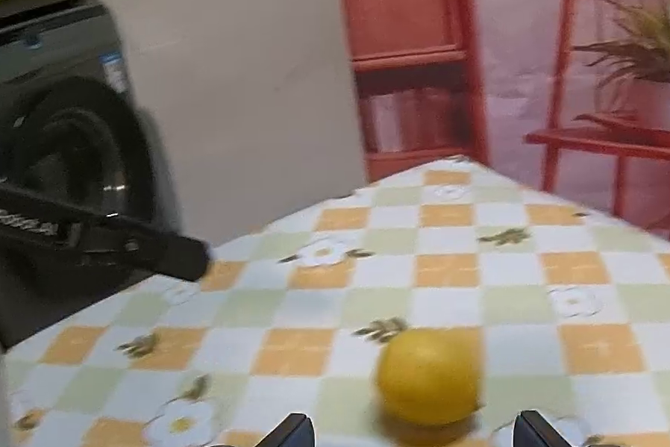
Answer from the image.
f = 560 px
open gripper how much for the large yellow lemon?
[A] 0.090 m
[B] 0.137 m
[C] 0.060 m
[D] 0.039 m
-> C
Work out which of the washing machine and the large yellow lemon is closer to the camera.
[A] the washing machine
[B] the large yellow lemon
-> B
